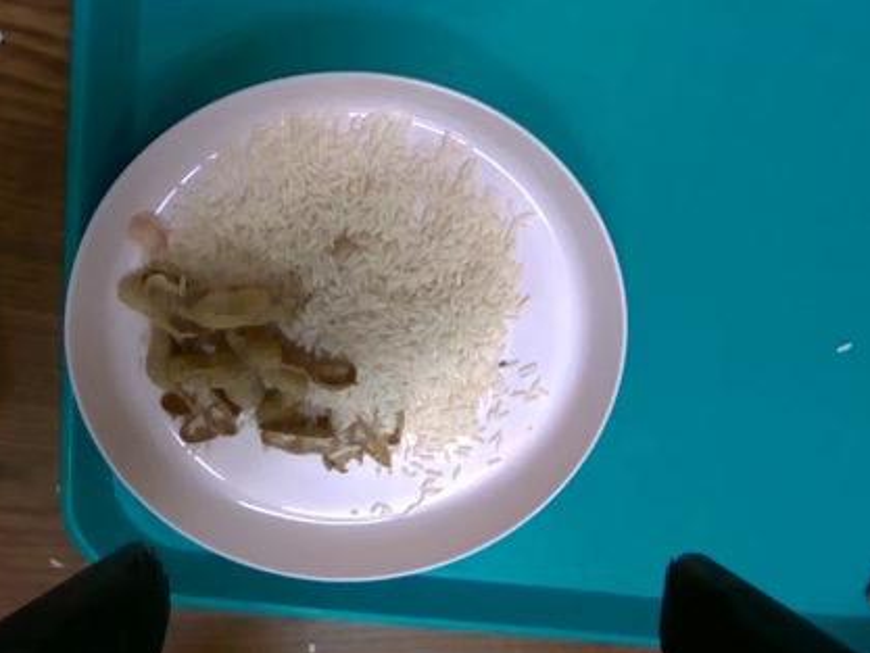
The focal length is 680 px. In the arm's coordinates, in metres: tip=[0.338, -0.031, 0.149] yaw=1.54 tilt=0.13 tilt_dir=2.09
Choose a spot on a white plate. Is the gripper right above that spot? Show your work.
White plate: pixel (278, 514)
Where the gripper would land: (370, 284)
Gap right in the image ≈ -0.037 m
Gap up in the image ≈ -0.096 m
Image right, in the arm's axes = (cos(yaw), sin(yaw)) = (cos(1.54), sin(1.54)) = (0.031, 1.000)
Image up, in the arm's axes = (-sin(yaw), cos(yaw)) = (-1.000, 0.031)
Move = gap right × image right + gap up × image up = -0.037 × (0.031, 1.000) + (-0.096) × (-1.000, 0.031) = (0.095, -0.040) m
New position = tip + move = (0.338, -0.031) + (0.095, -0.040) = (0.433, -0.071) m
Distance to move = √(0.095² + (-0.040)²) = 0.103 m
Lined up (within 0.02 m)? 0.103 ≥ 0.02, so no
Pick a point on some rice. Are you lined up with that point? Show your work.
Rice: pixel (339, 213)
Where the gripper would land: (370, 284)
Gap right in the image ≈ -0.010 m
Gap up in the image ≈ 0.022 m
Image right, in the arm's axes = (cos(yaw), sin(yaw)) = (cos(1.54), sin(1.54)) = (0.031, 1.000)
Image up, in the arm's axes = (-sin(yaw), cos(yaw)) = (-1.000, 0.031)
Move = gap right × image right + gap up × image up = -0.010 × (0.031, 1.000) + 0.022 × (-1.000, 0.031) = (-0.022, -0.009) m
New position = tip + move = (0.338, -0.031) + (-0.022, -0.009) = (0.316, -0.040) m
Distance to move = √((-0.022)² + (-0.009)²) = 0.024 m
Lined up (within 0.02 m)? 0.024 ≥ 0.02, so no
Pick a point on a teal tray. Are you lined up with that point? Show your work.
Teal tray: pixel (806, 117)
Where the gripper would land: (370, 284)
Gap right in the image ≈ 0.150 m
Gap up in the image ≈ 0.052 m
Image right, in the arm's axes = (cos(yaw), sin(yaw)) = (cos(1.54), sin(1.54)) = (0.031, 1.000)
Image up, in the arm's axes = (-sin(yaw), cos(yaw)) = (-1.000, 0.031)
Move = gap right × image right + gap up × image up = 0.150 × (0.031, 1.000) + 0.052 × (-1.000, 0.031) = (-0.047, 0.152) m
New position = tip + move = (0.338, -0.031) + (-0.047, 0.152) = (0.291, 0.121) m
Distance to move = √((-0.047)² + 0.152²) = 0.159 m
Lined up (within 0.02 m)? 0.159 ≥ 0.02, so no
